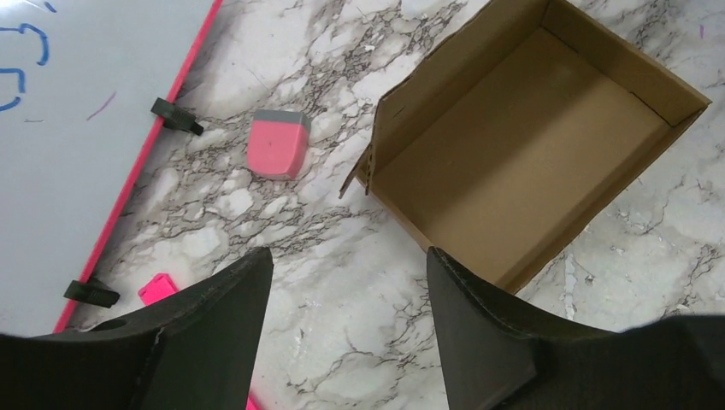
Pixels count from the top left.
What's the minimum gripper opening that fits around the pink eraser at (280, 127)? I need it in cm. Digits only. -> 4.4
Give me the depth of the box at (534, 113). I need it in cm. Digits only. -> 28.1
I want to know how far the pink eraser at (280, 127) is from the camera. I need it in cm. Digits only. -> 28.8
